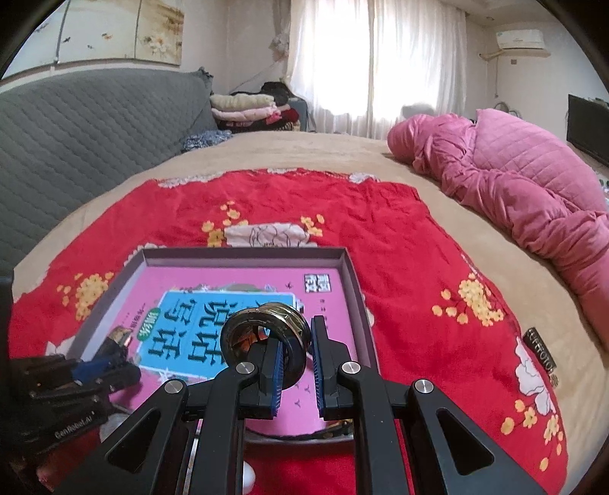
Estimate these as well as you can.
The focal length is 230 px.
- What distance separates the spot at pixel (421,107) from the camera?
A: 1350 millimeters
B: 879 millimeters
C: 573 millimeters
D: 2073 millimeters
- D
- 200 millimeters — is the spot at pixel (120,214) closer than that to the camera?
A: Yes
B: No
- B
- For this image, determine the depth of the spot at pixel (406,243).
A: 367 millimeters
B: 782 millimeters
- A
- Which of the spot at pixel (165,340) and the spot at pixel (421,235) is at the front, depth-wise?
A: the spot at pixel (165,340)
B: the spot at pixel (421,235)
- A
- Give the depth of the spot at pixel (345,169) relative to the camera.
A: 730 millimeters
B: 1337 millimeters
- A
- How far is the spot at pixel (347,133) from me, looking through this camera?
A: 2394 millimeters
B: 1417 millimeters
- A
